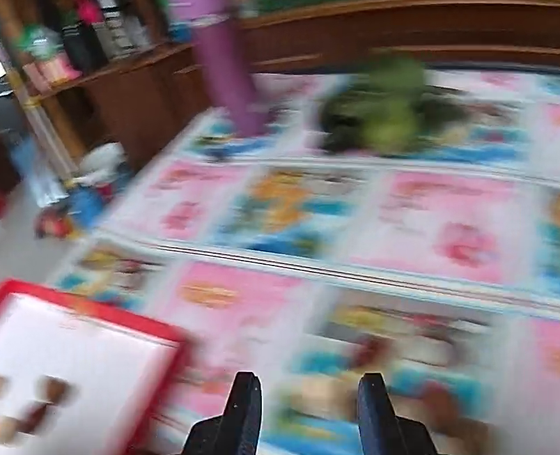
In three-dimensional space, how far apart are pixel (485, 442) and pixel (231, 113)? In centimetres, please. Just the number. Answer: 47.8
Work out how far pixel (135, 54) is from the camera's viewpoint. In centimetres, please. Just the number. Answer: 153.2
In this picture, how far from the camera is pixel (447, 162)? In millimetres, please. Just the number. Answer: 392
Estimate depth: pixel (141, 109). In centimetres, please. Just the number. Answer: 158.0
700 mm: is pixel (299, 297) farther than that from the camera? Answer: No.
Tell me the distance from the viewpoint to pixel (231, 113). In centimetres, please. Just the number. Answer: 54.8
